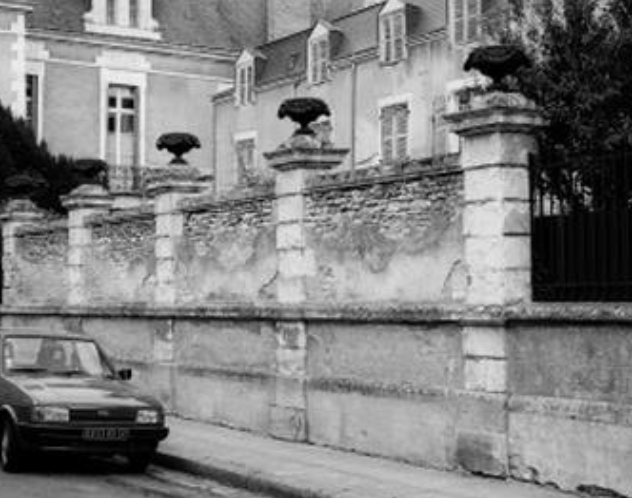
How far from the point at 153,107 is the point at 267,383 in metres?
24.9

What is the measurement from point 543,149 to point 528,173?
1.12 ft

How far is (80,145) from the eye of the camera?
36815mm

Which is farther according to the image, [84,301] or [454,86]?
[454,86]

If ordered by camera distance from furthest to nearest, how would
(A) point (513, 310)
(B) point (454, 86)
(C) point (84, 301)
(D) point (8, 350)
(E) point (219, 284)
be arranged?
(B) point (454, 86) → (C) point (84, 301) → (E) point (219, 284) → (D) point (8, 350) → (A) point (513, 310)

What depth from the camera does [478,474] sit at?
36.7 feet

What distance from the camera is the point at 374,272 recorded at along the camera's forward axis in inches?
502

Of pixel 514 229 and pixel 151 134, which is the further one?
pixel 151 134

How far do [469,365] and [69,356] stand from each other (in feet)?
15.8

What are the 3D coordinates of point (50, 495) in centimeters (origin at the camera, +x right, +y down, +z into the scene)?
(-254, 236, 1043)

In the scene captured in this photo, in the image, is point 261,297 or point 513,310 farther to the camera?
point 261,297

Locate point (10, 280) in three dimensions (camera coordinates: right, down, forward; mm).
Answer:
(-6254, 640, 22290)

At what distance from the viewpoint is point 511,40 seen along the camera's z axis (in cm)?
1559

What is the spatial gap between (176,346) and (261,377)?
2.46 meters

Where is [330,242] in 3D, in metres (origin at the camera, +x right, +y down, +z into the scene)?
(0.17, -0.08, 13.48)

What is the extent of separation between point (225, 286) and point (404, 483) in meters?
5.37

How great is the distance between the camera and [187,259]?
53.7 feet

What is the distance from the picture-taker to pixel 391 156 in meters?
30.6

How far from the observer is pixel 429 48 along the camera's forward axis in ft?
97.9

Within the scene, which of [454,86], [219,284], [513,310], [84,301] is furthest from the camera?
[454,86]

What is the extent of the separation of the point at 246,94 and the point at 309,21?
6.89 metres

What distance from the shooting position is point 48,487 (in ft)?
35.7

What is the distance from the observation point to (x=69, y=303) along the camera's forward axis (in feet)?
64.8
